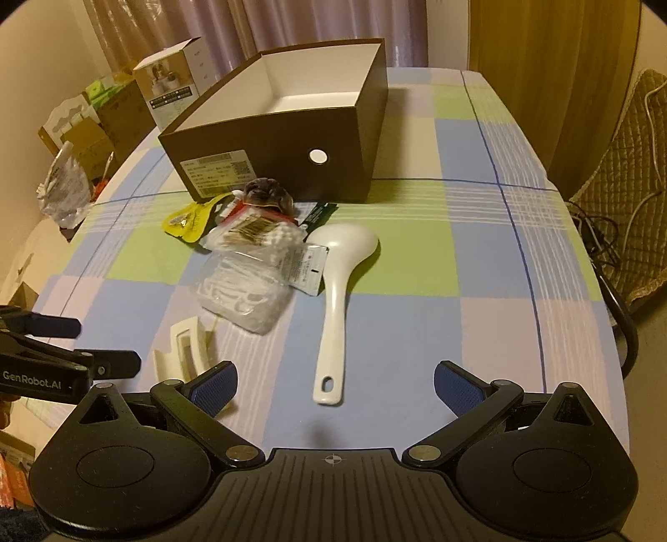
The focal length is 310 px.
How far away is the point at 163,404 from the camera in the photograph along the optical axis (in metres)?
0.072

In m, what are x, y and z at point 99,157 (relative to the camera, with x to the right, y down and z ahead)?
(-0.983, -0.551, 0.960)

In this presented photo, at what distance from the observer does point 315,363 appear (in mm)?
250

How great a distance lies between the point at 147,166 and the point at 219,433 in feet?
2.020

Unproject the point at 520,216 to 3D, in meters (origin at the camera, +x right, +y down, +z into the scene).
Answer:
(0.214, -0.082, 0.301)

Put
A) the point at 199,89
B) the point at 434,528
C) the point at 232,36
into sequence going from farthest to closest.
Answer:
1. the point at 232,36
2. the point at 199,89
3. the point at 434,528

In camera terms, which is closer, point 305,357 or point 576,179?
point 305,357

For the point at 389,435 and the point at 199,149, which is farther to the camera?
the point at 199,149

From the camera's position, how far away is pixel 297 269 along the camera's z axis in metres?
0.284

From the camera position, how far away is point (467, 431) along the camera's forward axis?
64 millimetres

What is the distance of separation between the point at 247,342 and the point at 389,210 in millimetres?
204

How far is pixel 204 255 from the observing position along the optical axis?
338 mm

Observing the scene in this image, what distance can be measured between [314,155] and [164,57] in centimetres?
48.0

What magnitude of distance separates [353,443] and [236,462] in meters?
0.179

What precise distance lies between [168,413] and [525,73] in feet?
2.892

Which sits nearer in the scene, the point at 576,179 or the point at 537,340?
the point at 537,340

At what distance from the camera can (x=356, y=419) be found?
221mm

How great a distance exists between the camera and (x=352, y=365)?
24.4 cm

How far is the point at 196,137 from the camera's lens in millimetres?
297

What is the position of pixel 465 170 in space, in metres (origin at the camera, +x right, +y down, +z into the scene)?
(0.171, -0.152, 0.356)

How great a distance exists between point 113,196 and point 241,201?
0.353 meters

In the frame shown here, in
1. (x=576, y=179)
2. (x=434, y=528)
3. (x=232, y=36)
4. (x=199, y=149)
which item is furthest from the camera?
(x=232, y=36)

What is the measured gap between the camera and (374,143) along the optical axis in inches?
14.41
